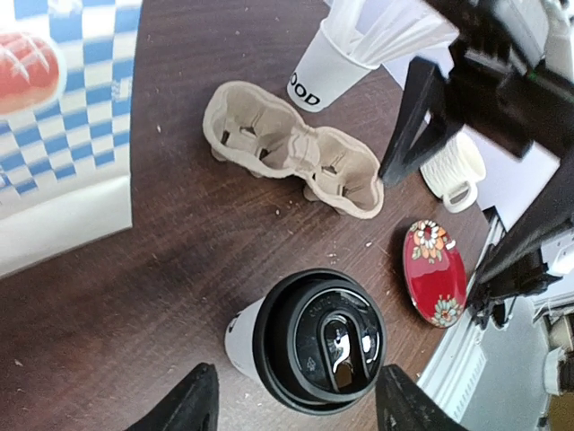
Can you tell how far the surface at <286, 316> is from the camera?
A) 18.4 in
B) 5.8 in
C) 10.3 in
B
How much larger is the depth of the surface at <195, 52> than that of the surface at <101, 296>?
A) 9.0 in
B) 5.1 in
B
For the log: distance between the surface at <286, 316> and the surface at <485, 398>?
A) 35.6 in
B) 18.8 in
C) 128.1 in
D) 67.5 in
B
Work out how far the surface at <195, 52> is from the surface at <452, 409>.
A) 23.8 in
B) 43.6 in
A
